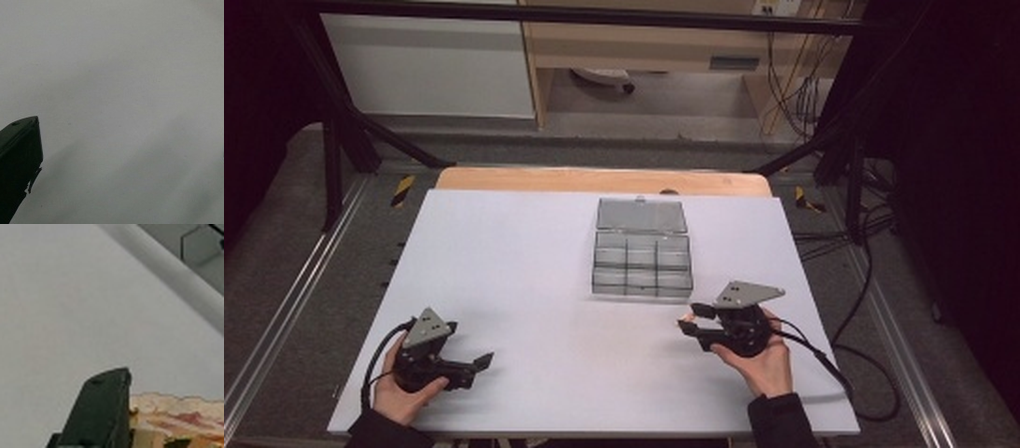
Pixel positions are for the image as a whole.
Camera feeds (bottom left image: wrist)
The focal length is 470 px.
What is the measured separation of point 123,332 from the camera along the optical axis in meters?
0.22

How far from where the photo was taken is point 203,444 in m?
0.09

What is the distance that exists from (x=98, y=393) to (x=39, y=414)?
0.382 feet

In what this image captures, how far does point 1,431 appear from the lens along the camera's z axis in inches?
7.80

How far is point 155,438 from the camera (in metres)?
0.09

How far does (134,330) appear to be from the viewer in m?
0.22

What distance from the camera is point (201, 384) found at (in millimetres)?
201

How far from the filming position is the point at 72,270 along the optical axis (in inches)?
10.02

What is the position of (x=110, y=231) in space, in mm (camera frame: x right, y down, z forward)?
(0, -58, 271)

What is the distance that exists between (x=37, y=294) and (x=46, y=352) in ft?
0.13

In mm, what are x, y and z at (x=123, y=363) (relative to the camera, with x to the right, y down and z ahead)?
(6, 12, 213)

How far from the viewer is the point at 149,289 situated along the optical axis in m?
0.24

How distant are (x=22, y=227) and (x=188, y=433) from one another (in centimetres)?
21.6

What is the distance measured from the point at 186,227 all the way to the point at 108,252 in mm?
58

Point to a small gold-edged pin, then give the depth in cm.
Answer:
(197, 440), 9.1 cm
